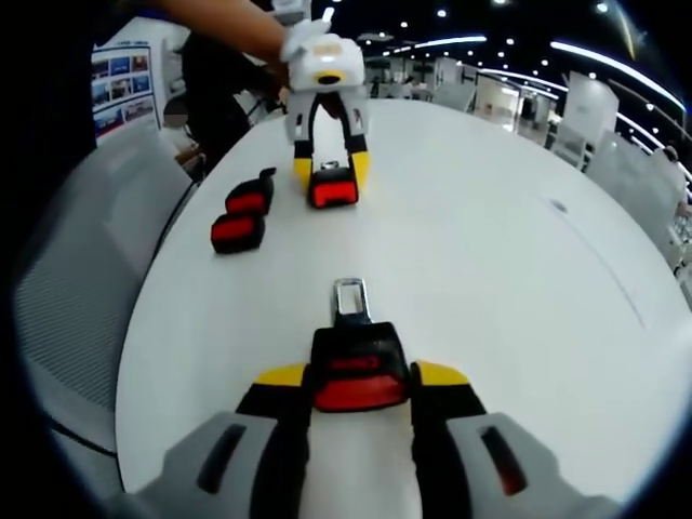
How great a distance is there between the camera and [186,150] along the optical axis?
4.110ft

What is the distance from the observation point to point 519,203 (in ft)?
0.865

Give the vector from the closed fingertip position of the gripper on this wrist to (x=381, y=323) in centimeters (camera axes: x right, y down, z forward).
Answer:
(1.2, -2.9, 0.1)

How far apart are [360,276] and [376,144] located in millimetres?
362

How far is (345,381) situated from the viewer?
0.096 m

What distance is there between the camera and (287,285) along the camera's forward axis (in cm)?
17.4

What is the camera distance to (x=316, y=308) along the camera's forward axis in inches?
6.24

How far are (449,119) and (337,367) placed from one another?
1006mm

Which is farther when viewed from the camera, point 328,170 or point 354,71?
point 328,170

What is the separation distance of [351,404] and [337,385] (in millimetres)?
12

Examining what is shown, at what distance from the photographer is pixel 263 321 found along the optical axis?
0.151 metres

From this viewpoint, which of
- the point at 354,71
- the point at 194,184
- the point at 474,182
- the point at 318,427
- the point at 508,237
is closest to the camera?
the point at 318,427

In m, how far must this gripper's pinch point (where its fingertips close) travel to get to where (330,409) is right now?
0.035

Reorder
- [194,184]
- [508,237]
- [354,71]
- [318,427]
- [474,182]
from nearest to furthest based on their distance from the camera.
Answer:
[318,427] → [354,71] → [508,237] → [474,182] → [194,184]

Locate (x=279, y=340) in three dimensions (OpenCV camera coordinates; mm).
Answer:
(-49, 50, 141)

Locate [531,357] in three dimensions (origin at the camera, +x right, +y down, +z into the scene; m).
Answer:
(0.129, 0.067, 0.118)

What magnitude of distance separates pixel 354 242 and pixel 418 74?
649.3cm

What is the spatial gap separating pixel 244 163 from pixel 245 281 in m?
0.336

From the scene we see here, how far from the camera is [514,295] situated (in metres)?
0.156

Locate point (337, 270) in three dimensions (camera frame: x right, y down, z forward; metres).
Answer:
(-0.012, 0.004, 0.183)

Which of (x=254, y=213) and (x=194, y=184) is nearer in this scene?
(x=254, y=213)

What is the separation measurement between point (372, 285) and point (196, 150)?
1817mm

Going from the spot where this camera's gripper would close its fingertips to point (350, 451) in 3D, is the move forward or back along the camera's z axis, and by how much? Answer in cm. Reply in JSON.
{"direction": "back", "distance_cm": 3.4}

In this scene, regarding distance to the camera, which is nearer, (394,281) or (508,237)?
(394,281)

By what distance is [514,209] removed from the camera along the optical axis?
25.1 cm

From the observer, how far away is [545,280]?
164mm

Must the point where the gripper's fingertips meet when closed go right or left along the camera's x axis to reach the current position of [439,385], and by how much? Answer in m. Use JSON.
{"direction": "right", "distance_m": 0.031}
